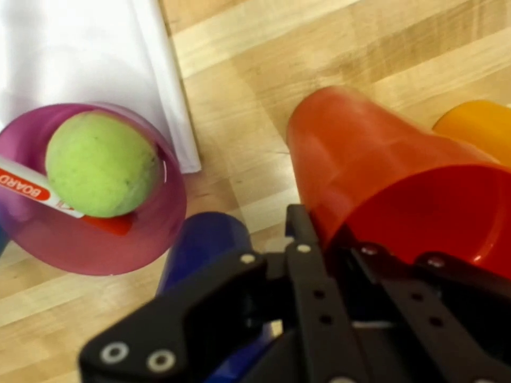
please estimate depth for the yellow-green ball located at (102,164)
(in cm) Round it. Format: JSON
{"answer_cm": 21}
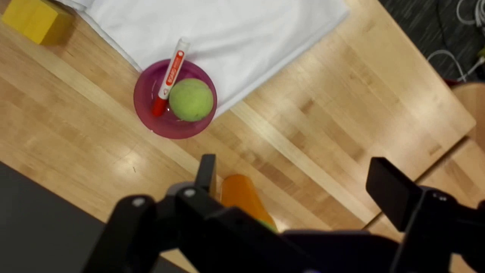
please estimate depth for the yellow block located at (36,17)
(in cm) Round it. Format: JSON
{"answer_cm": 35}
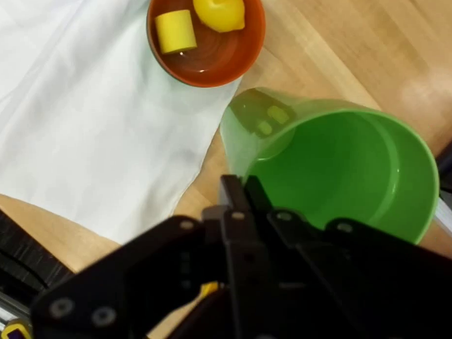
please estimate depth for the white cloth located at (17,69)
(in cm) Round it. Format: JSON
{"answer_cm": 40}
